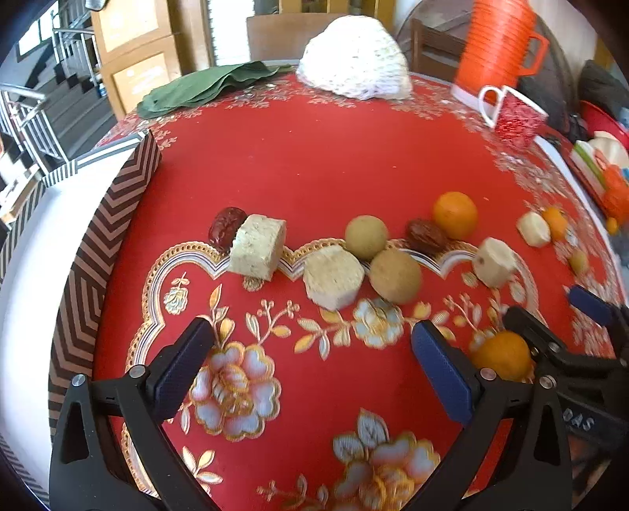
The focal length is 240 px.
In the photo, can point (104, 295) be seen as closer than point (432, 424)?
No

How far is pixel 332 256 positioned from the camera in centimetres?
12.1

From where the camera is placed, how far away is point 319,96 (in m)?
0.270

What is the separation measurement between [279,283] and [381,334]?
0.198ft

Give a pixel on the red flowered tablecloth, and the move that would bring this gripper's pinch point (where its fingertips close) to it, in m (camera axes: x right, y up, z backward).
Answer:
(314, 165), offset (0.003, 0.108, -0.054)

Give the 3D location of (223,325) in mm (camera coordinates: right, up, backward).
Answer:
(-46, -35, -116)

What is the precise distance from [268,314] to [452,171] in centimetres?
20.4

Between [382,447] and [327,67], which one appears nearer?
[382,447]

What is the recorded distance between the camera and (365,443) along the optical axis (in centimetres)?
8.6

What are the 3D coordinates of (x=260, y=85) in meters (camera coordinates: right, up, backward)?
(-0.080, 0.264, -0.300)

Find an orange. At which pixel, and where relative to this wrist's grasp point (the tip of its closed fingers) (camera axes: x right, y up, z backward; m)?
(455, 215), offset (0.091, 0.061, -0.002)

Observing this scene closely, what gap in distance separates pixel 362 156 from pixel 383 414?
190mm

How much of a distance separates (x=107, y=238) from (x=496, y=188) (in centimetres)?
33.9

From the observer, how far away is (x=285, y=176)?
0.579 feet

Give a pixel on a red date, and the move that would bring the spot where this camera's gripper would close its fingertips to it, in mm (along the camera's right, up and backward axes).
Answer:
(226, 230), offset (-48, 50, 1)

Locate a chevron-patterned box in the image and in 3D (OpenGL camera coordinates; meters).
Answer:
(117,219), at (-0.140, 0.027, -0.132)

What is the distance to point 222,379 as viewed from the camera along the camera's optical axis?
10.1 centimetres

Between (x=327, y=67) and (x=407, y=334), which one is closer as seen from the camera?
(x=407, y=334)

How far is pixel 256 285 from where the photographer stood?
0.129 metres

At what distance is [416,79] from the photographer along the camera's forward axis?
1.217 feet

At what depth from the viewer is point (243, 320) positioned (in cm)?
11.8
